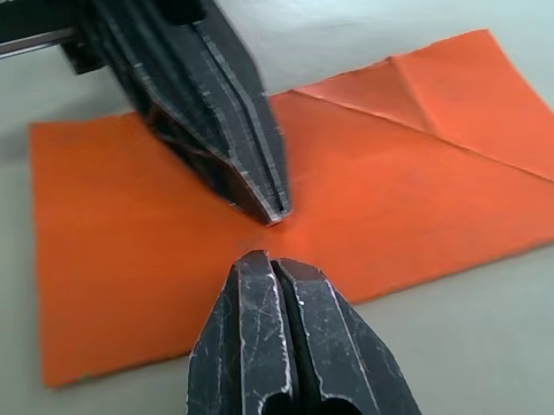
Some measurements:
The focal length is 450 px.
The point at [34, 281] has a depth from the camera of 4 in.
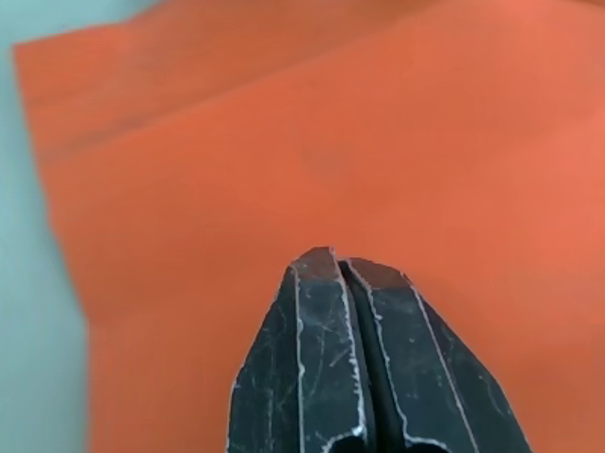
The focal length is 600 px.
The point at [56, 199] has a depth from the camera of 5 in.
